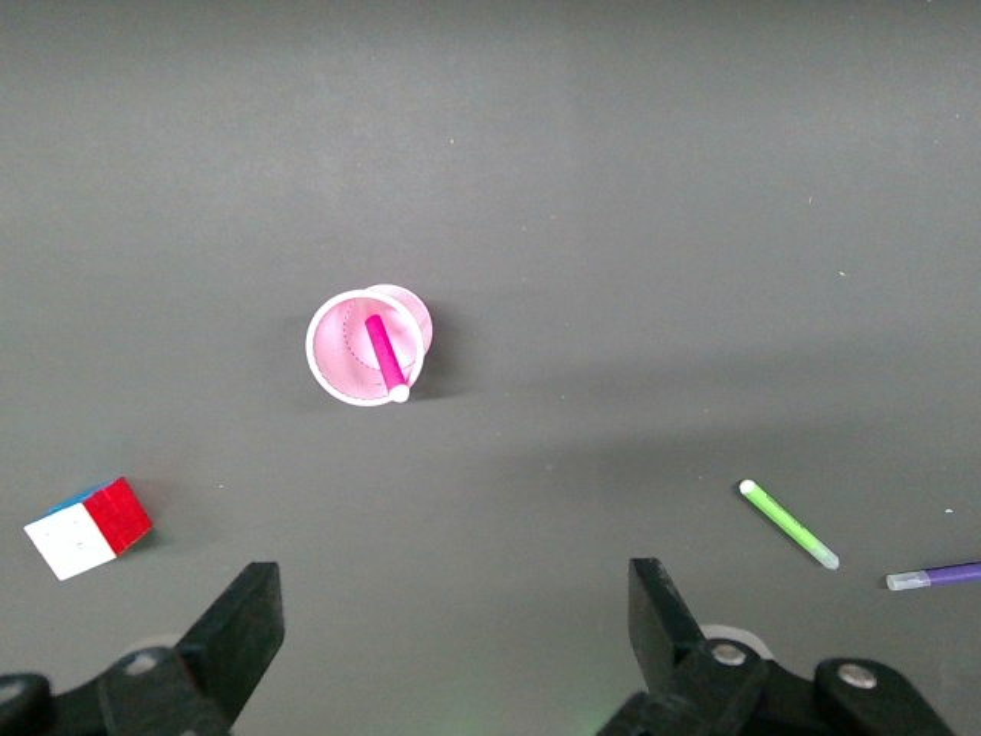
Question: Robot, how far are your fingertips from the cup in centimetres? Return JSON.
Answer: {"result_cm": 35.0}

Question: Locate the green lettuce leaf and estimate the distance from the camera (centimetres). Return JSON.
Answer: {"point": null, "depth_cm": null}

